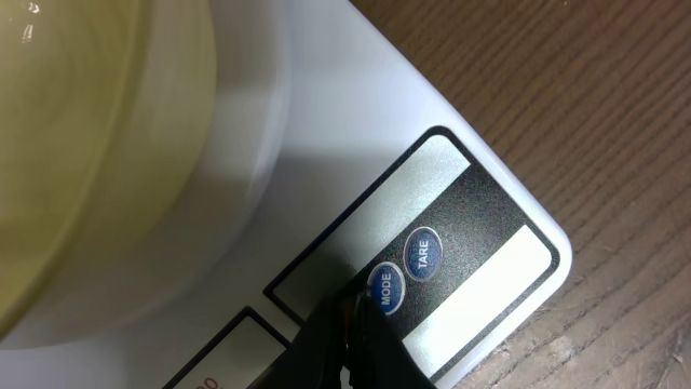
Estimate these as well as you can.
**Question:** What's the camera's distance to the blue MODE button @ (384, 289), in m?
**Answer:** The blue MODE button @ (384, 289) sits about 0.099 m away.

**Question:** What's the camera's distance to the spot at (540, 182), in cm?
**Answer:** Estimated at 11.5 cm.

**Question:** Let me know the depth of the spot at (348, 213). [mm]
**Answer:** Somewhere near 96 mm.

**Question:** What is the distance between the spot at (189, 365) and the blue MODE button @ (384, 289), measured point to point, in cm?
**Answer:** Around 5.9 cm, point to point.

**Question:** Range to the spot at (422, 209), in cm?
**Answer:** Somewhere near 9.7 cm.

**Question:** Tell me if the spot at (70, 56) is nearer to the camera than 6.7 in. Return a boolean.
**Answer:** true

